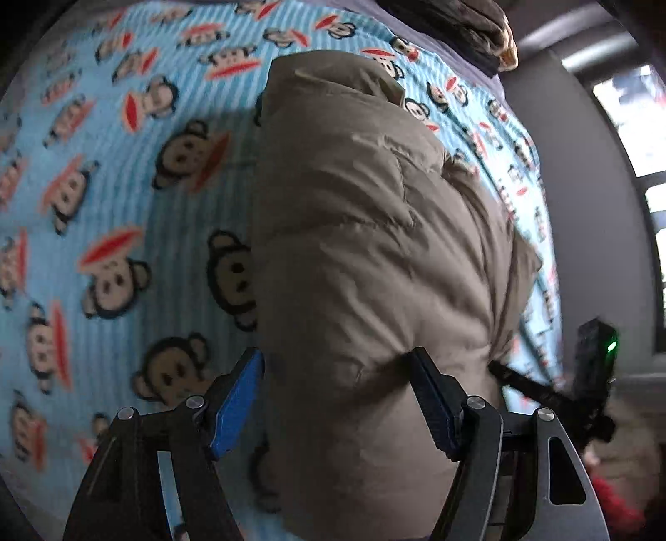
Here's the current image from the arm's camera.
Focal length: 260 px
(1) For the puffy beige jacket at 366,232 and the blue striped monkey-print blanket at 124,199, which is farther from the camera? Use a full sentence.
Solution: Of the puffy beige jacket at 366,232 and the blue striped monkey-print blanket at 124,199, the one sitting further away is the blue striped monkey-print blanket.
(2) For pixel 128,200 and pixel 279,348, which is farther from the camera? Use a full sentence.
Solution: Of pixel 128,200 and pixel 279,348, the one sitting further away is pixel 128,200.
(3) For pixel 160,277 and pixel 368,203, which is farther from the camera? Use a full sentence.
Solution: Of pixel 160,277 and pixel 368,203, the one sitting further away is pixel 160,277.
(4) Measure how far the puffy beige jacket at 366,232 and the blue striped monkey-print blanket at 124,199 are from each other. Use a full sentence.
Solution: The estimated distance from the blue striped monkey-print blanket at 124,199 to the puffy beige jacket at 366,232 is 18.4 cm.
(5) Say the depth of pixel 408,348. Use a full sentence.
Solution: By my estimate, pixel 408,348 is 11.2 cm from the camera.
